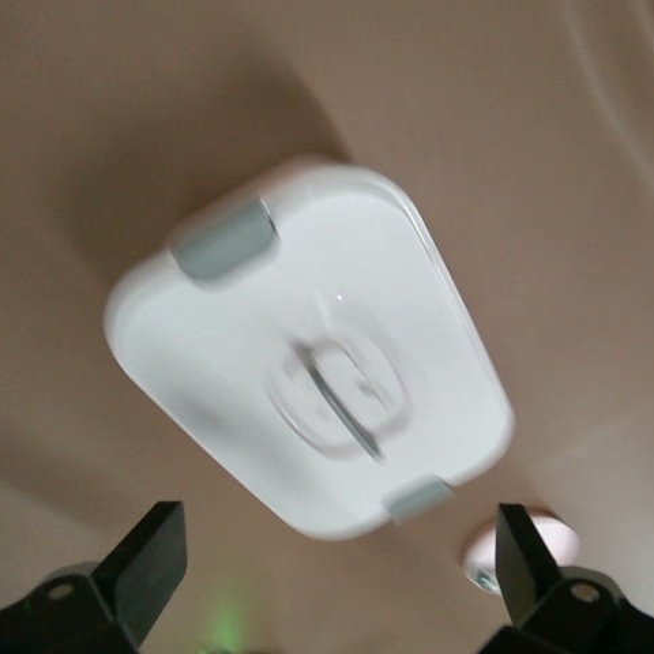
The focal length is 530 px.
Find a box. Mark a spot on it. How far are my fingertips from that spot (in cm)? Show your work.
Where the fingertips would meet: at (340, 532), depth ~ 16.4 cm
Box: at (308, 339), depth ~ 38.9 cm
Forward = object depth - fingertip depth = 38.9 - 16.4 = 22.5 cm
Right of the fingertips ~ -3.7 cm
Down from the fingertips ~ -5.7 cm
Distance = sqrt(forward**2 + right**2 + down**2) = sqrt(22.5**2 + (-3.7)**2 + (-5.7)**2) = 23.5 cm
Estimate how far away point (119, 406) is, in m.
0.565
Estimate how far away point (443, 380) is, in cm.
43.9
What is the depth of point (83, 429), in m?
0.571
